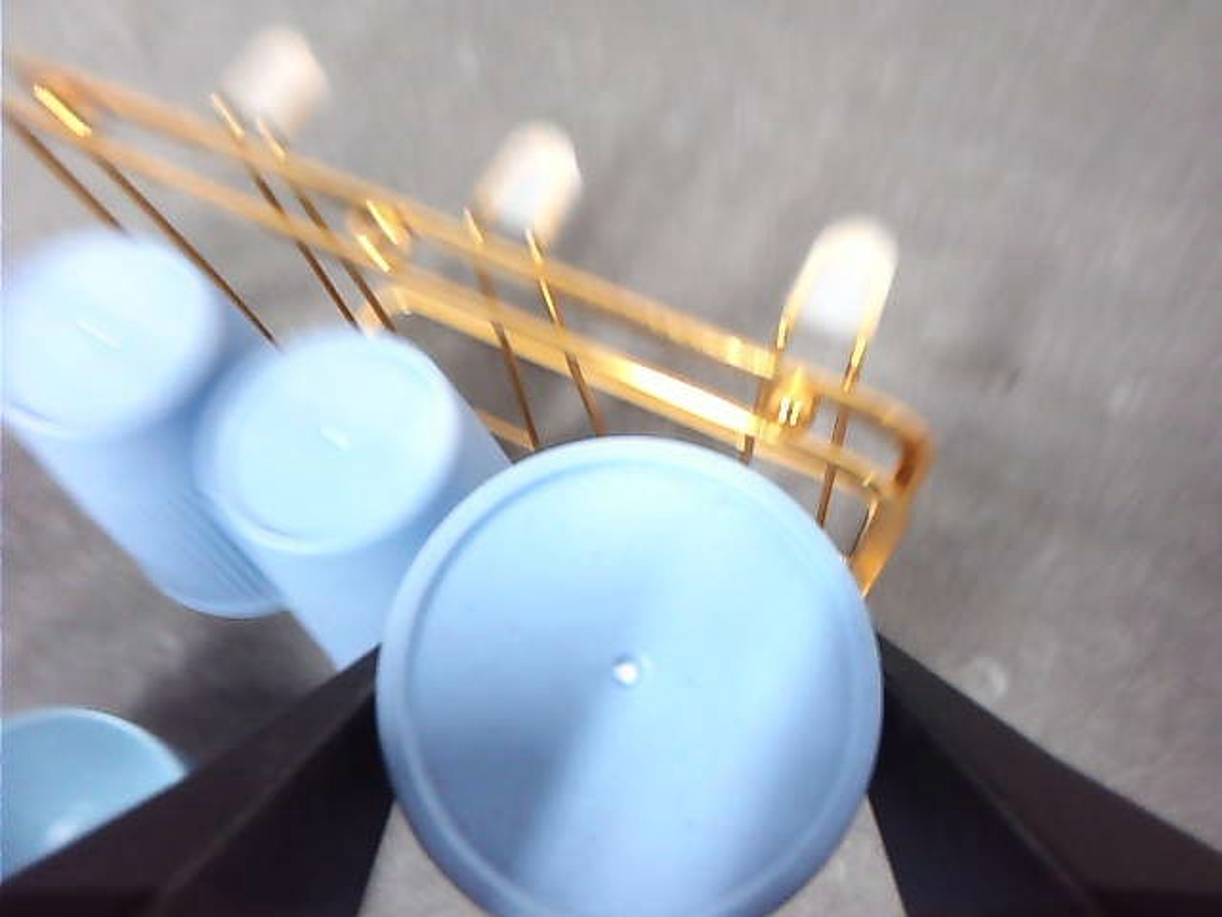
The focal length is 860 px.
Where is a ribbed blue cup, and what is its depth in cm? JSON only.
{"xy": [631, 686], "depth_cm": 9.5}
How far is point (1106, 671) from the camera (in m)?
0.284
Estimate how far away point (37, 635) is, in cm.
34.0
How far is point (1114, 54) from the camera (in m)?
0.371
